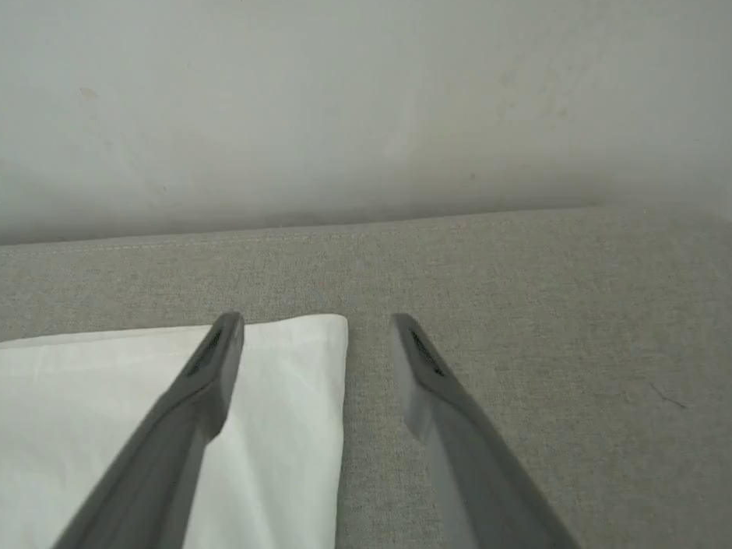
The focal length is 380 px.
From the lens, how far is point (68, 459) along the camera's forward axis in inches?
7.17

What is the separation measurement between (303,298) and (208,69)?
0.480 feet

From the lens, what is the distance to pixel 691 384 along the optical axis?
215 mm

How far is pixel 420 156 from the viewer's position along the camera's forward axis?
302mm

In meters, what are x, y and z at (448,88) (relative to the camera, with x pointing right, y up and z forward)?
(0.050, 0.114, 0.241)

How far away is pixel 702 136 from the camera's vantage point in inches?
11.72

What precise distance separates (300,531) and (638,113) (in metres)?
0.32

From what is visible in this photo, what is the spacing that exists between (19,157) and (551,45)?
14.96 inches

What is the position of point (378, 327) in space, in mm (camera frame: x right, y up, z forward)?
(6, -31, 223)

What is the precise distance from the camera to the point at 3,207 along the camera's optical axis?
1.088ft

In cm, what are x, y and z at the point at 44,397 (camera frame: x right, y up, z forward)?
(-18.6, -7.2, 19.8)

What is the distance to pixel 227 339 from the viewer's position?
3.57 inches

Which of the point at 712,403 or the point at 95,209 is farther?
the point at 95,209

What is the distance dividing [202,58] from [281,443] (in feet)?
0.70

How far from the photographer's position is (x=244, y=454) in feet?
0.60

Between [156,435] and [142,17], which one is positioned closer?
[156,435]

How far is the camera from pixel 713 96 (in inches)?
10.23

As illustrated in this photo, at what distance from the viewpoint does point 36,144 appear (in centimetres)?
25.6

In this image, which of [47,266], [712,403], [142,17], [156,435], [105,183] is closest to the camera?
[156,435]

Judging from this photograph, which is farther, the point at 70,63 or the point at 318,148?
the point at 318,148

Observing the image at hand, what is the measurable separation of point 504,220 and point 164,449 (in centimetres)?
25.1

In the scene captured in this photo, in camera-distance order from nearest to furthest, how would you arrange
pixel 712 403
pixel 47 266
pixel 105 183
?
pixel 712 403 → pixel 47 266 → pixel 105 183

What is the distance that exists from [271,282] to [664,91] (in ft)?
0.90
